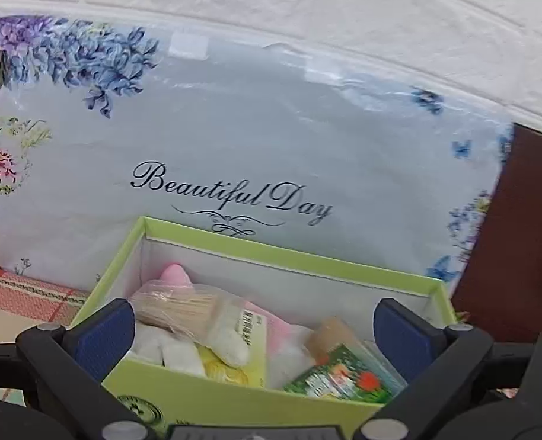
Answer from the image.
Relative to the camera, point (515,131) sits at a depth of 359 millimetres.
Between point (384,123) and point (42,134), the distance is 290 millimetres.
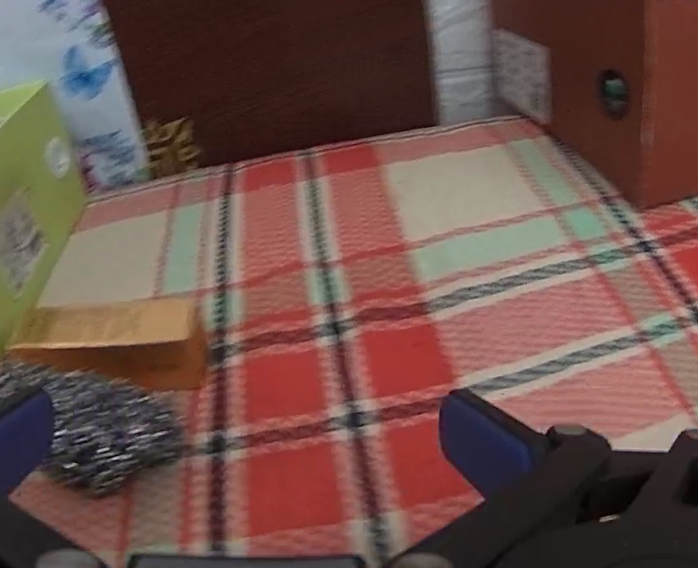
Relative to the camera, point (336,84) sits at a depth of 387 millimetres.
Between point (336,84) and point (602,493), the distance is 348 millimetres.
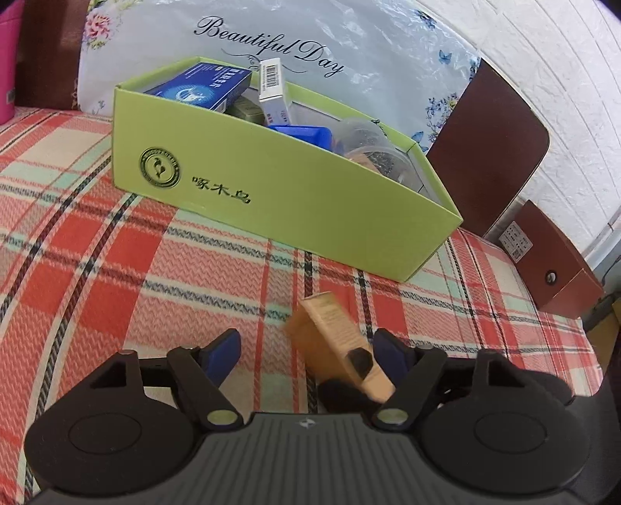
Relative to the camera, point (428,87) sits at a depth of 283 millimetres.
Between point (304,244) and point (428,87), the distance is 255 millimetres.
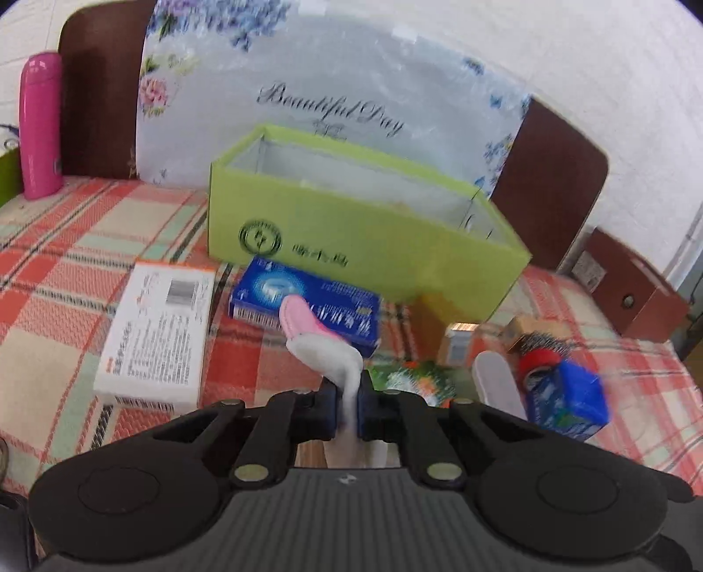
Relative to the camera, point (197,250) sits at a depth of 273 millimetres.
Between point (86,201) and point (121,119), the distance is 115 millimetres.
